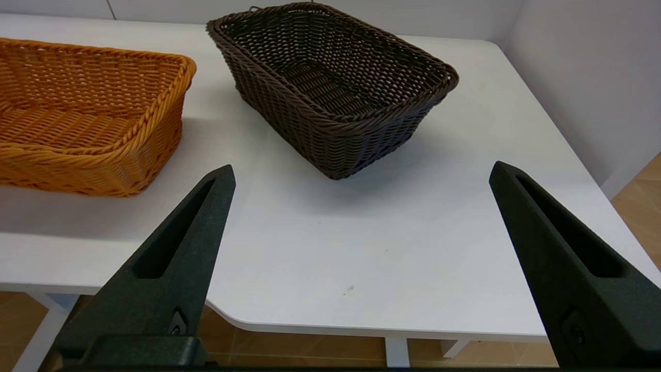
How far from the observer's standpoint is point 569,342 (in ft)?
0.267

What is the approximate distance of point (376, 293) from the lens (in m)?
0.279

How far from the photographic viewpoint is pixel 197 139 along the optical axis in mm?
419

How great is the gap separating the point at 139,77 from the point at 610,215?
1.843ft

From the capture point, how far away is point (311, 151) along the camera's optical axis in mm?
372

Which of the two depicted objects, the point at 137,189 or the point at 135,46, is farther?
the point at 135,46

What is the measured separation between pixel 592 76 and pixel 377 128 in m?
0.365

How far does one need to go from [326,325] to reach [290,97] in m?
0.213

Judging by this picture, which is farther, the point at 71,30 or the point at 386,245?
the point at 71,30

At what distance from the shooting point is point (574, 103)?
491 mm

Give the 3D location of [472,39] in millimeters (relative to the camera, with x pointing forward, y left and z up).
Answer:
(683, -291, 308)

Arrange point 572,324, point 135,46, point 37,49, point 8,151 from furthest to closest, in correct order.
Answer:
point 135,46 → point 37,49 → point 8,151 → point 572,324

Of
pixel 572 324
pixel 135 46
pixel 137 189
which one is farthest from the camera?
pixel 135 46

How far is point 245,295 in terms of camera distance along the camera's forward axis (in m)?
0.273

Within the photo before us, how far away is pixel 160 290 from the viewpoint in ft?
0.235

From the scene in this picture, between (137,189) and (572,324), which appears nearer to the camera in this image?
(572,324)

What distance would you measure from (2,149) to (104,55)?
0.575ft

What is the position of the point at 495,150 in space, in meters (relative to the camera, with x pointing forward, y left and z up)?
(0.428, -0.212, 0.049)

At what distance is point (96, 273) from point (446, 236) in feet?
1.035

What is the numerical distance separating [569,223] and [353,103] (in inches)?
16.12

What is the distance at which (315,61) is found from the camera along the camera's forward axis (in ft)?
1.779

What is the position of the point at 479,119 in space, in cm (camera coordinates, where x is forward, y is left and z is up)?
(47.8, -21.4, 10.0)

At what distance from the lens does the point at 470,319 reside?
266mm
